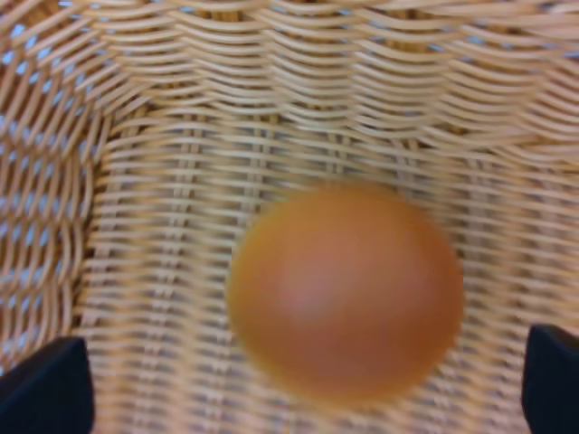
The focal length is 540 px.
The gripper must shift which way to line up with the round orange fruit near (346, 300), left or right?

Right, judging by the image.

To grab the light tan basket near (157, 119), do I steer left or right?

Easy: left.

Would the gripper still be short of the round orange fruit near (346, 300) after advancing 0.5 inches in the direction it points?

Yep.

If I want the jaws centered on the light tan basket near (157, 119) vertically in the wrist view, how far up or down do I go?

Looks like 1.3 inches up.

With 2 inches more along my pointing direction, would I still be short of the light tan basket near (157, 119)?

Yep.

